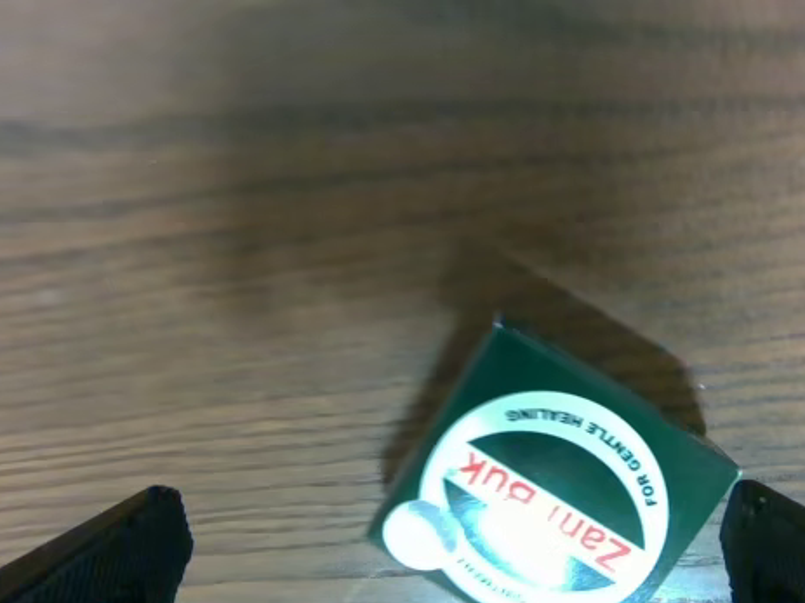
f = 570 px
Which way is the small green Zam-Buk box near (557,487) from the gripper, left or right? The small green Zam-Buk box near (557,487) is positioned to the gripper's right.
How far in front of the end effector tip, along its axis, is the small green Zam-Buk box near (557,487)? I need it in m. Along where the gripper points, the separation between its tips and the small green Zam-Buk box near (557,487) is 0.028 m.
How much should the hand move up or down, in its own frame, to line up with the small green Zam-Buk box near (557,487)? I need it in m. The TCP, moving up or down in the end effector's frame to center on the small green Zam-Buk box near (557,487), needs to go 0.021 m down.
